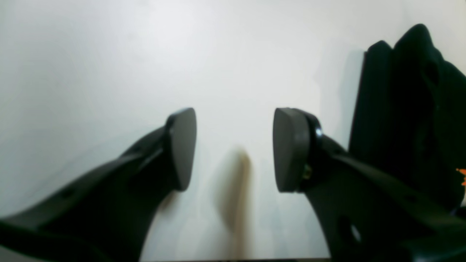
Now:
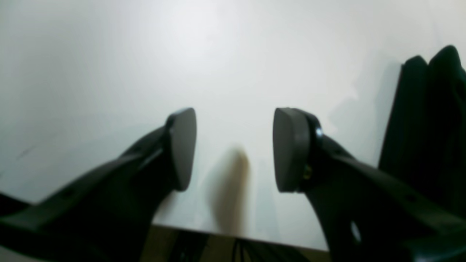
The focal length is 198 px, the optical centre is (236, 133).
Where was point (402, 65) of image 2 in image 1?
[364, 53]
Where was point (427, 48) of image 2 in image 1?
[393, 31]
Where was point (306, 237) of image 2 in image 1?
[272, 246]
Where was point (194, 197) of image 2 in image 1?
hidden
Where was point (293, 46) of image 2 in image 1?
[241, 40]
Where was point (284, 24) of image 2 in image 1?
[228, 16]
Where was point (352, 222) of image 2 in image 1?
on the gripper
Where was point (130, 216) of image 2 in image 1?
on the gripper
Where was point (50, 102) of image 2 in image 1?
out of view
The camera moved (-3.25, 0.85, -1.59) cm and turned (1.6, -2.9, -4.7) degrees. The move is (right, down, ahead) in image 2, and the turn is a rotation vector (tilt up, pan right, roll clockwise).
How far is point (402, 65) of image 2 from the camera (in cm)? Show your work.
In image 1: (364, 53)
Lens distortion: small
Corrected for the turn = (364, 53) rotated by (-1.6, 2.9, 4.7) degrees = (383, 68)
Disparity in x = 383 - 402 = -19 px
Pixels from centre = 383 - 236 = 147 px
Depth = (focal length * move right - pixels from centre * move ahead) / disparity = (198 * (-3.25) - 147 * (-1.59)) / (-19) = (-643.5 - (-233.73)) / (-19) = -409.77 / (-19) = 21.6 cm
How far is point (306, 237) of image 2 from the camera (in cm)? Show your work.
In image 1: (272, 246)
Lens distortion: small
Corrected for the turn = (272, 246) rotated by (-1.6, 2.9, 4.7) degrees = (273, 258)
Disparity in x = 273 - 306 = -33 px
Pixels from centre = 273 - 236 = 37 px
Depth = (focal length * move right - pixels from centre * move ahead) / disparity = (198 * (-3.25) - 37 * (-1.59)) / (-33) = (-643.5 - (-58.83)) / (-33) = -584.67 / (-33) = 17.7 cm
